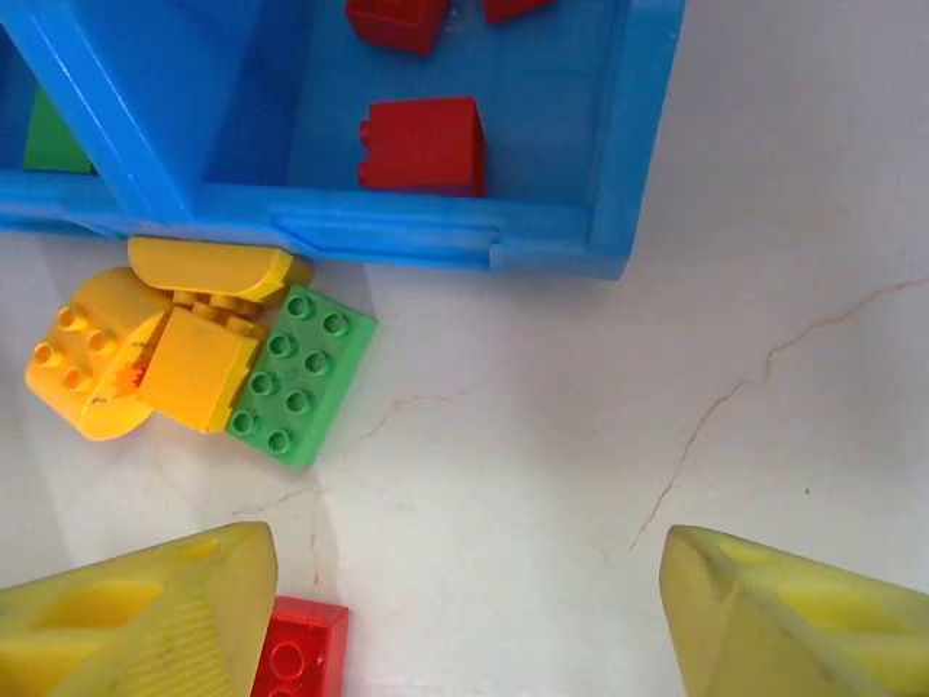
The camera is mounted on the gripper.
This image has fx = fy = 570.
- When the yellow lego at (89, 363) is spotted after the green lego at (298, 381) during a straight side-to-side glance across the photo, toward which side, left or right, is the glance moving?
- left
- Starting above the green lego at (298, 381), does the gripper need to move right in the image to reach the yellow lego at (89, 363)?
- no
- After rotating the image 180 degrees, would the red lego at (427, 145) be shown lower than the yellow lego at (89, 363)?
- yes
